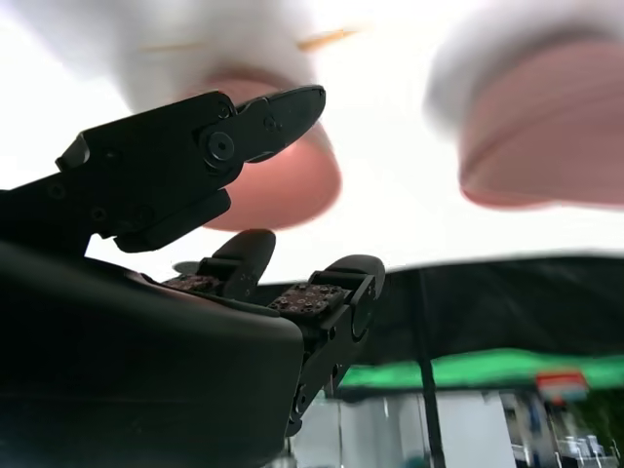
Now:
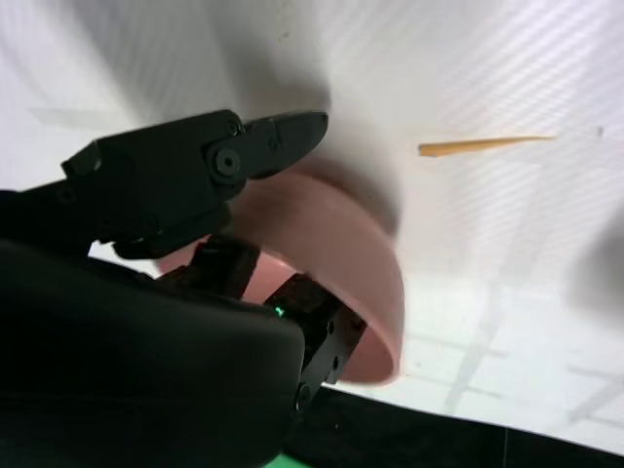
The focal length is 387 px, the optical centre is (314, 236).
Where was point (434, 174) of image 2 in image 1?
[309, 62]
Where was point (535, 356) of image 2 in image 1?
[412, 189]
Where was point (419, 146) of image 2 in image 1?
[294, 43]
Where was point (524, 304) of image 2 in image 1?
[393, 149]
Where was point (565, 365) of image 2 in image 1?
[431, 189]
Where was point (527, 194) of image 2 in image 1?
[373, 63]
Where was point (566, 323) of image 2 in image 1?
[423, 155]
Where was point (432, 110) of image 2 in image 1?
[297, 14]
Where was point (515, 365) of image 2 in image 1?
[401, 201]
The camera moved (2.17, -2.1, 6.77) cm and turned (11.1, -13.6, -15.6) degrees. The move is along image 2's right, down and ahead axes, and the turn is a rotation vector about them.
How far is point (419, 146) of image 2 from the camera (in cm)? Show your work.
Match in image 1: (294, 43)
Lens distortion: small
With the camera's turn undone = (294, 43) rotated by (-11.1, 13.6, 15.6) degrees = (425, 138)
Disparity in y = 138 − 146 = -8 px, too small to triangulate
Estimated depth ≈ 14.9 cm
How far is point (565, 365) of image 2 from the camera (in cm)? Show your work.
Match in image 1: (431, 189)
Lens distortion: small
With the camera's turn undone = (431, 189) rotated by (-11.1, 13.6, 15.6) degrees = (540, 313)
Disparity in y = 313 − 365 = -52 px
Pixels from centre = 313 − 236 = 77 px
Depth = (focal length × move down − pixels from centre × move ahead) / disparity = (387 × (-2.1) − 77 × 6.77) / (-52) = (-812.7 − 521.29) / (-52) = -1333.99 / (-52) = 25.7 cm
